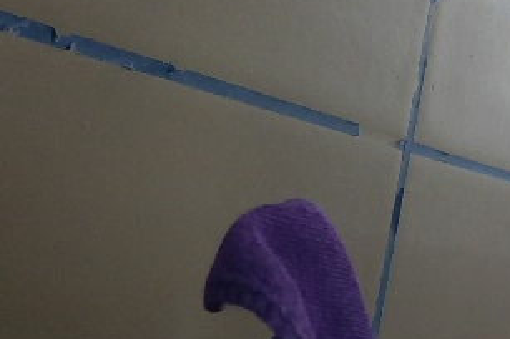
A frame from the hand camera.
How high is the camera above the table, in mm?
372 millimetres.
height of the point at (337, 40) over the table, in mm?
0 millimetres.
